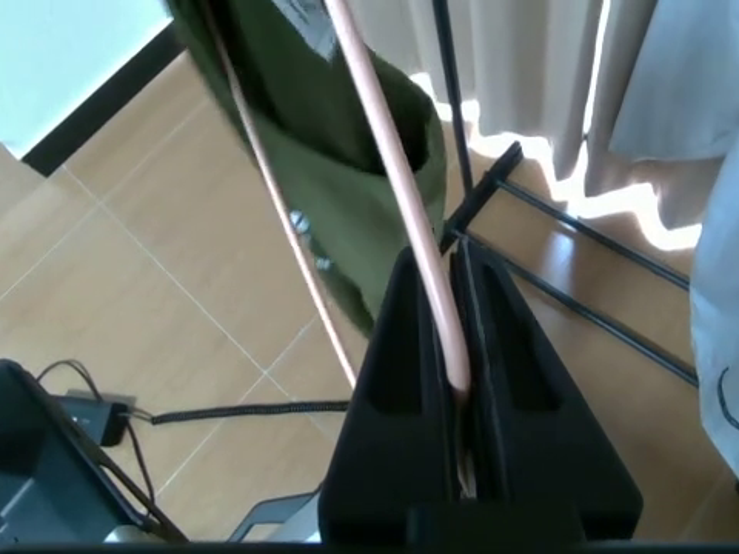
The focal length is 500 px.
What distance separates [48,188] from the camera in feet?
5.258

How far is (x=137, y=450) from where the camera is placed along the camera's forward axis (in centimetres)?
115.6

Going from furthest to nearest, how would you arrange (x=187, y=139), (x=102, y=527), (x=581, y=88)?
(x=187, y=139)
(x=581, y=88)
(x=102, y=527)

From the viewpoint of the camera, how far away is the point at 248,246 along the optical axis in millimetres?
1298

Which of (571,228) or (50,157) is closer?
(571,228)

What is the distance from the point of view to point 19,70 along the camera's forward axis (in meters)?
1.477

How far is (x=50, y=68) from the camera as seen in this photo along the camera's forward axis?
60.38 inches

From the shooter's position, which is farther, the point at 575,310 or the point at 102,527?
the point at 575,310

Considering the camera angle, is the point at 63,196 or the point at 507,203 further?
the point at 63,196

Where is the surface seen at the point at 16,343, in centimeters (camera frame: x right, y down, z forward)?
(-93.6, 17.9, 140.3)

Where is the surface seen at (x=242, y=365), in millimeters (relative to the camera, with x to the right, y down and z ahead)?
(-287, 202, 1168)

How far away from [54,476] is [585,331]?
87.8cm

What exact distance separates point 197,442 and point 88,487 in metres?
0.802

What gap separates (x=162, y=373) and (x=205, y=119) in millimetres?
770

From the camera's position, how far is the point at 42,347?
137.2 cm

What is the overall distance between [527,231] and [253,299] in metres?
0.658

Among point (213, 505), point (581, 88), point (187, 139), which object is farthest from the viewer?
point (187, 139)

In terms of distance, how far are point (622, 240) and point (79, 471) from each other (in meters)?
0.984

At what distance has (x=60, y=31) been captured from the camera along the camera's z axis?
1507 millimetres

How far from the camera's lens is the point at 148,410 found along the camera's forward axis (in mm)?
1201

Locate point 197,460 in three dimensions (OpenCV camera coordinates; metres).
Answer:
(-0.369, 0.398, 1.113)

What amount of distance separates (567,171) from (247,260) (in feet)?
2.585

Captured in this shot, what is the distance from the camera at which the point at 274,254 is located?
49.67 inches
